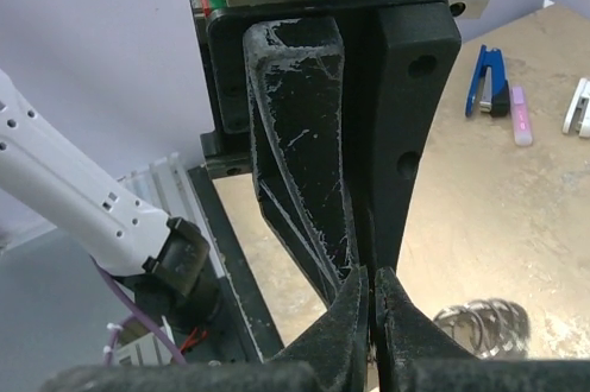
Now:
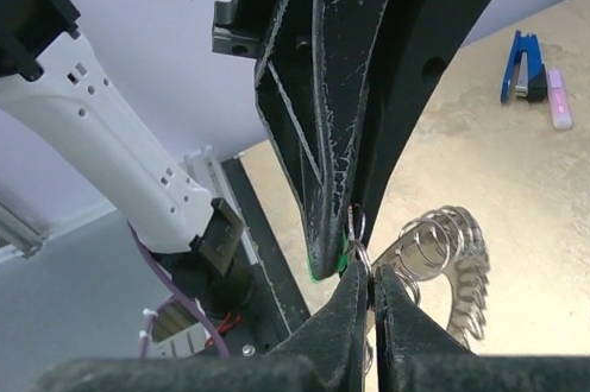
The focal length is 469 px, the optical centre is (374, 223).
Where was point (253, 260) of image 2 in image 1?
[220, 273]
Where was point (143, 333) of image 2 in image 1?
[107, 348]
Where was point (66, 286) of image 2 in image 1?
[25, 299]
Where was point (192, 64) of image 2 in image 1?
[156, 74]
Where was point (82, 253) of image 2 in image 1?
[43, 264]
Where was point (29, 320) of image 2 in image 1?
out of view
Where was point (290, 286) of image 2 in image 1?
[257, 300]
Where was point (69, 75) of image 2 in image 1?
moved
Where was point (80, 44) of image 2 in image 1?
moved
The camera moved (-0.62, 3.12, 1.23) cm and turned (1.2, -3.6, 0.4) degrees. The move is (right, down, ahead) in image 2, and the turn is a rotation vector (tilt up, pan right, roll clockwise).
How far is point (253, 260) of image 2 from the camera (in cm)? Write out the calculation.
Match in image 1: (220, 273)
Lens distortion: small
With the camera's turn undone = (220, 273) rotated by (-1.2, 3.6, -0.4) degrees = (252, 283)
Parallax in y = 283 - 260 = 23 px
Pixels from centre = 283 - 223 = 60 px
Depth = (focal length * move down - pixels from centre * move ahead) / parallax = (469 * 3.12 - 60 * 1.23) / 23 = (1463.28 - 73.8) / 23 = 1389.48 / 23 = 60.4 cm
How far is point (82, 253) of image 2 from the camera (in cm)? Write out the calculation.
Match in image 1: (43, 264)
Lens distortion: small
With the camera's turn undone = (43, 264) rotated by (-1.2, 3.6, -0.4) degrees = (85, 274)
Parallax in y = 274 - 253 = 21 px
Pixels from centre = 274 - 223 = 51 px
Depth = (focal length * move down - pixels from centre * move ahead) / parallax = (469 * 3.12 - 51 * 1.23) / 21 = (1463.28 - 62.73) / 21 = 1400.55 / 21 = 66.7 cm
